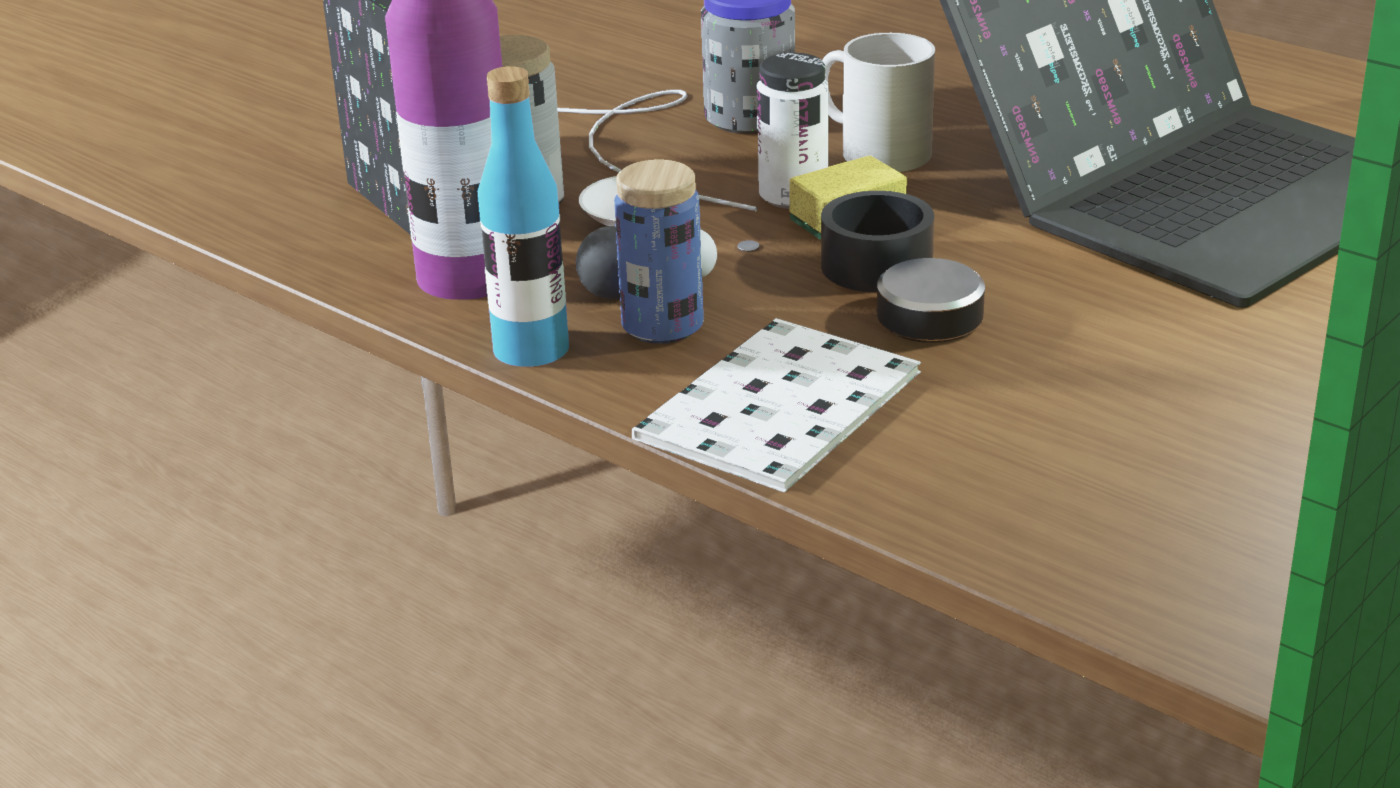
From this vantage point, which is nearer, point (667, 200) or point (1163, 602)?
point (1163, 602)

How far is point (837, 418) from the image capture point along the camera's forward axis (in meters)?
1.458

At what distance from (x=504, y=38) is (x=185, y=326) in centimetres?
197.3

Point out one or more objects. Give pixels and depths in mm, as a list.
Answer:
- book (777, 403): 1479 mm

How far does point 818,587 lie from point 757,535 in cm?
15.6

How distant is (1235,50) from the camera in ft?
6.770

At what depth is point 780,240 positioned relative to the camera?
5.666 feet

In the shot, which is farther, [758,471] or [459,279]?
[459,279]

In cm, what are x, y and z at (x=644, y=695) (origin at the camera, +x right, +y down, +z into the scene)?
(-7.4, 40.1, 265.3)

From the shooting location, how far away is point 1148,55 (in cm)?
184.1

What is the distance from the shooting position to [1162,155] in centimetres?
182.2

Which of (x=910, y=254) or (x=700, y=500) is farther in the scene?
(x=910, y=254)

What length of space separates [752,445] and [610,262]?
25.2 cm

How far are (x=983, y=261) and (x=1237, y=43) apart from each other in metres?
0.571

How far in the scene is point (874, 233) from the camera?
1.707m

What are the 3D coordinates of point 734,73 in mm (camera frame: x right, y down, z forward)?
(33, -303, 1886)

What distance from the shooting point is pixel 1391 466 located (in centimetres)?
111.8

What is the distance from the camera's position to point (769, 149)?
1.752 metres
